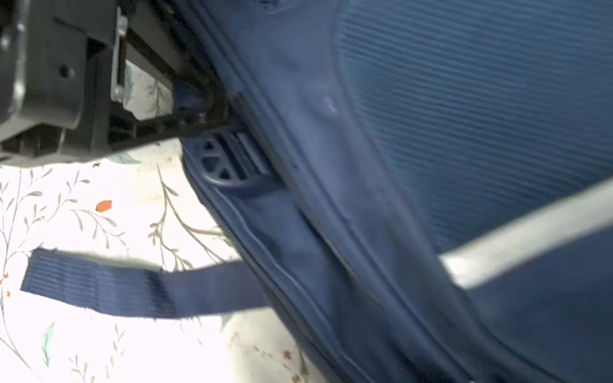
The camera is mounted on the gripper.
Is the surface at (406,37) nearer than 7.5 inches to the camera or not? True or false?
True
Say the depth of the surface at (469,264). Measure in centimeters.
Approximately 12.4 centimeters.
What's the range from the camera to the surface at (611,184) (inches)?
4.8 inches or so.
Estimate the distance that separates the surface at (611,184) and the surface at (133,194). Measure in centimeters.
I get 19.3 centimeters.
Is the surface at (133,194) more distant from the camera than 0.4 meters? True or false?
False
